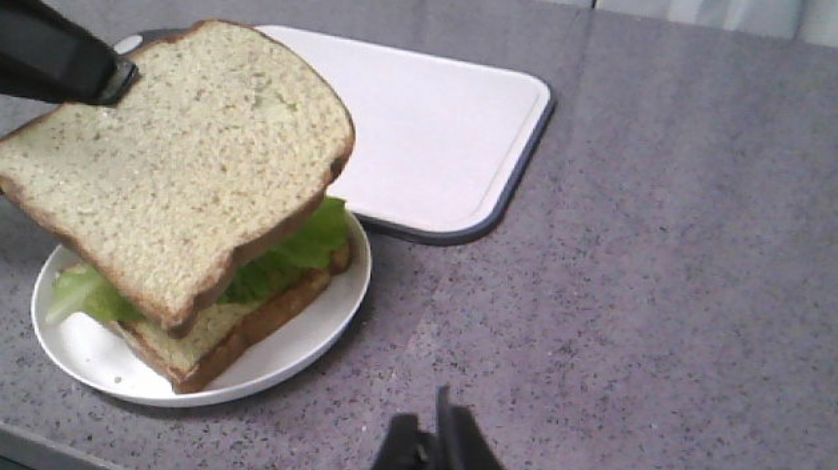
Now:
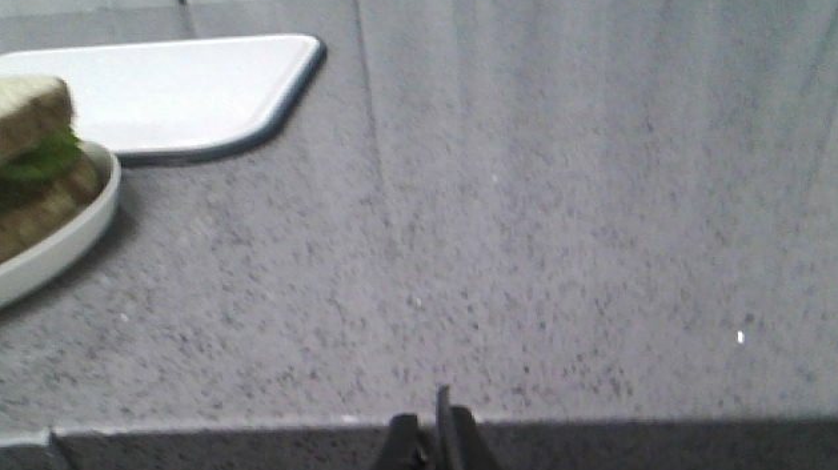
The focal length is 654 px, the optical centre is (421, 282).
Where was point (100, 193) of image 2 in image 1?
[350, 271]
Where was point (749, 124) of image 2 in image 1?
out of view
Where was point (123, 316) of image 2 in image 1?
[363, 426]
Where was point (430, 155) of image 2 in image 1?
[635, 302]
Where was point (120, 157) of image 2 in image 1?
[365, 222]
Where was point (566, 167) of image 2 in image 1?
[763, 365]
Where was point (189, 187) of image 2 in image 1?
[418, 275]
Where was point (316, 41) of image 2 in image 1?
[548, 92]
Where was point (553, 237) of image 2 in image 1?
[732, 461]
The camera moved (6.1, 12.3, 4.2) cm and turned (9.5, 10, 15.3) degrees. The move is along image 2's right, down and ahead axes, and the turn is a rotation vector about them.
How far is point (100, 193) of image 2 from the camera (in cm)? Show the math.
Same point in image 1: (350, 271)
Lens distortion: small
Corrected for the turn = (350, 271) rotated by (-9.5, -10, -15.3) degrees = (245, 417)
Disparity in y = 417 - 193 = 224 px
Pixels from centre = 417 - 282 = 135 px
Depth = (focal length × move down - pixels from centre × move ahead) / disparity = (654 × 12.3 - 135 × 4.2) / 224 = (8044.2 - 567) / 224 = 7477.2 / 224 = 33.4 cm
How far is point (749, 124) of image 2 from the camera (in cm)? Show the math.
Same point in image 1: out of view, so can't triangulate
Depth ≈ 36.2 cm
